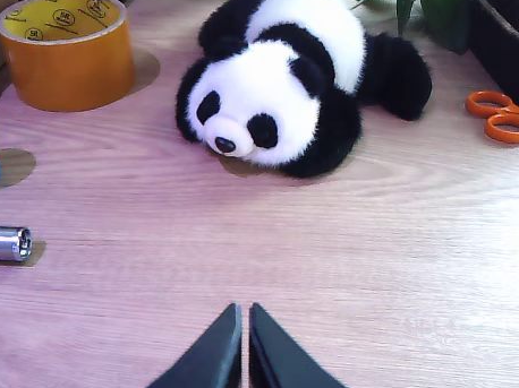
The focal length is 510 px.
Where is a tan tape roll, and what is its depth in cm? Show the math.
Position in the image: (51, 61)
Edges: (8, 62), (129, 42)
Size in the image = √((129 − 8)² + (62 − 42)²) = 123 px
Actual size ≈ 8.1 cm
Distance from the camera = focal length × actual size ÷ size in the image = 510 × 8.1 ÷ 123 = 33.6 cm
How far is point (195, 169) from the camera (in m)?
0.315
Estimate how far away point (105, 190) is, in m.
0.299
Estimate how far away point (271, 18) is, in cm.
32.8
